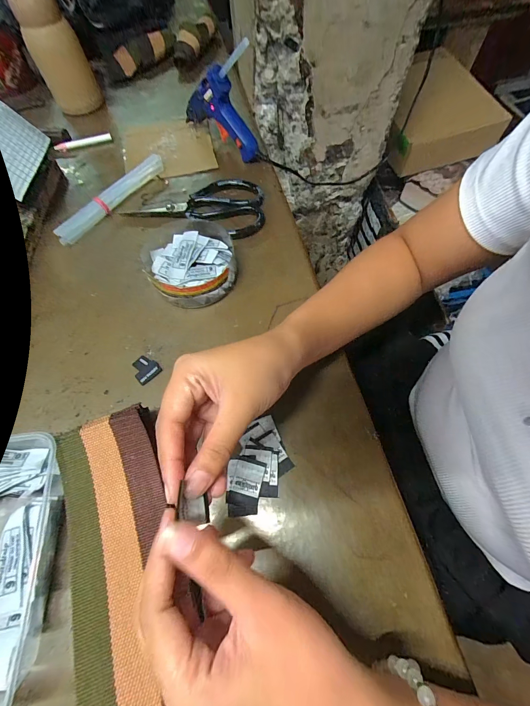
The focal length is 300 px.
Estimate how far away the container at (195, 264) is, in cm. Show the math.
Edge pixels: (142, 264), (237, 264)
Real size ≈ 10.6 cm
Size in pixels = 237 − 142 = 95 px
Depth = focal length × real size / size in pixels = 300 × 10.6 / 95 = 33.5 cm
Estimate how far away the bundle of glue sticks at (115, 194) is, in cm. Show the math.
Edge pixels: (58, 241), (161, 159)
Real size ≈ 17.7 cm
Size in pixels = √((161 − 58)² + (241 − 159)²) = 132 px
Depth = focal length × real size / size in pixels = 300 × 17.7 / 132 = 40.2 cm
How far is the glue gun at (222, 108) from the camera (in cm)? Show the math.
Edge pixels: (242, 40), (254, 161)
Real size ≈ 16.6 cm
Size in pixels = √((254 − 242)² + (161 − 40)²) = 122 px
Depth = focal length × real size / size in pixels = 300 × 16.6 / 122 = 40.8 cm
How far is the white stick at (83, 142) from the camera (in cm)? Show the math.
Edge pixels: (53, 149), (112, 137)
Real size ≈ 9.4 cm
Size in pixels = √((112 − 53)² + (149 − 137)²) = 60 px
Depth = focal length × real size / size in pixels = 300 × 9.4 / 60 = 47.0 cm
